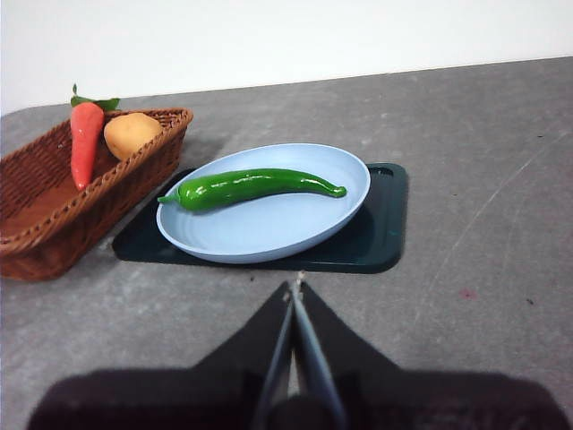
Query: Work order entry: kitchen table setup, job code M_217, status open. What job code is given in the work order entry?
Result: The job code is M_217.
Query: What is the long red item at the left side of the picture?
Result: A red carrot or pepper with a green top
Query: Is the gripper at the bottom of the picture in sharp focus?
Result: No, it looks blurry
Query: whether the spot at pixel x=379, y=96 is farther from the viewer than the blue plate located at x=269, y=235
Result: Yes.
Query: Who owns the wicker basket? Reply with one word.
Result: Unknown
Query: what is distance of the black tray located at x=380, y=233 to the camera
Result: 33.3 cm.
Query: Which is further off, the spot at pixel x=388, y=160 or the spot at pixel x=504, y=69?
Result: The spot at pixel x=504, y=69.
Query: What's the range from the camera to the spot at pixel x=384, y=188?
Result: 39.0 cm.
